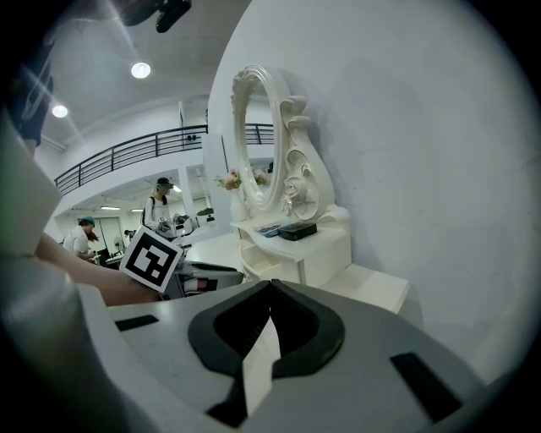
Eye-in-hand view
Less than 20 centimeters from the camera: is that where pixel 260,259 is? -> no
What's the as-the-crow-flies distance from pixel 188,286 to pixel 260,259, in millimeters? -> approx 180 millimeters
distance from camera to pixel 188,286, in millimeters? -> 161 millimeters.
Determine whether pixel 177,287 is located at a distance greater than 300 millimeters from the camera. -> no
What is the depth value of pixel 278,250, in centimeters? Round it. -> 21 centimeters or so.
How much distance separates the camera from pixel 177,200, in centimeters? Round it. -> I'd estimate 334 centimeters.
